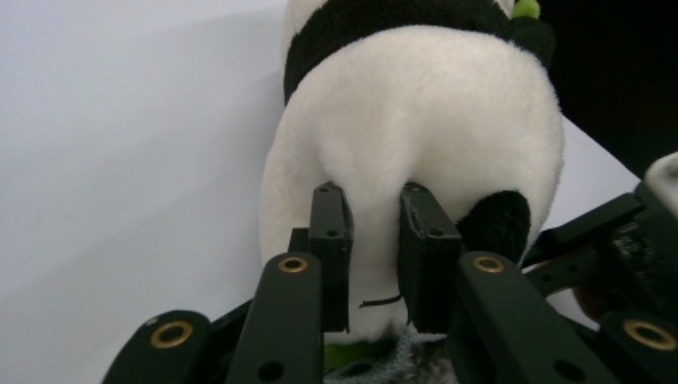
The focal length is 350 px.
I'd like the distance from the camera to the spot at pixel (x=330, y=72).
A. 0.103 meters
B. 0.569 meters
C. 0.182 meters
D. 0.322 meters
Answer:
A.
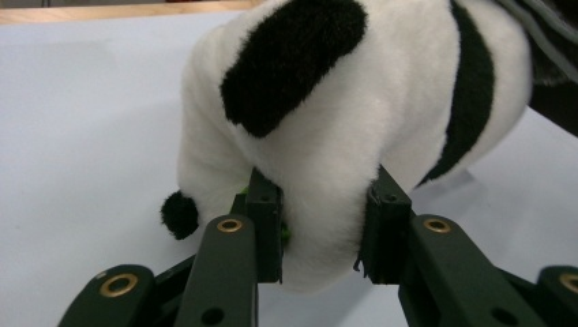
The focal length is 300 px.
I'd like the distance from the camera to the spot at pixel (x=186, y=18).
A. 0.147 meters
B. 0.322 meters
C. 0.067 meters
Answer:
B.
